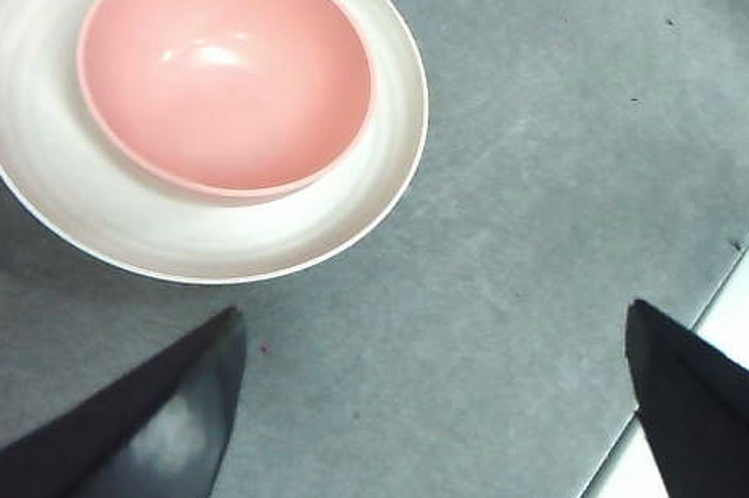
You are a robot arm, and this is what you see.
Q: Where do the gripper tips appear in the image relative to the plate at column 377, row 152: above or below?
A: Below
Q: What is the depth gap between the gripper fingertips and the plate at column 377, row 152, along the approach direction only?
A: 225 mm
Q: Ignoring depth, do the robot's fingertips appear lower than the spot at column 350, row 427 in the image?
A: No
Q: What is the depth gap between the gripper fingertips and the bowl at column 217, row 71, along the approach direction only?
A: 249 mm
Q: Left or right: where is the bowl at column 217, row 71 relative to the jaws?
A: Left
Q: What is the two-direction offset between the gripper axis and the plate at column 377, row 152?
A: Left by 31 mm / down by 53 mm
